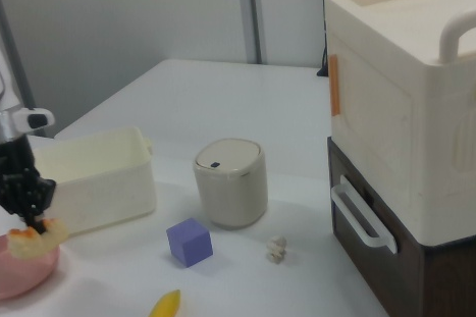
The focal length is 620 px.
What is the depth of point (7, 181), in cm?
107.6
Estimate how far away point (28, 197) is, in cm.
107.2
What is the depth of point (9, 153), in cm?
102.8
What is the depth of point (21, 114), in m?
1.023
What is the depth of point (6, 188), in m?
1.072
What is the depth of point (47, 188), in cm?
105.5
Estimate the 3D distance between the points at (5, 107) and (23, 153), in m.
0.083
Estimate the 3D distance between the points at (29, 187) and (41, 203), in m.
0.035
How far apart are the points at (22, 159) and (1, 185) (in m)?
0.078
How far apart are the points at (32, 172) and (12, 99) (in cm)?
12.6
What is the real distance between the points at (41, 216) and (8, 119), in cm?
18.7
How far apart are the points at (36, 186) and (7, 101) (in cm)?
15.4
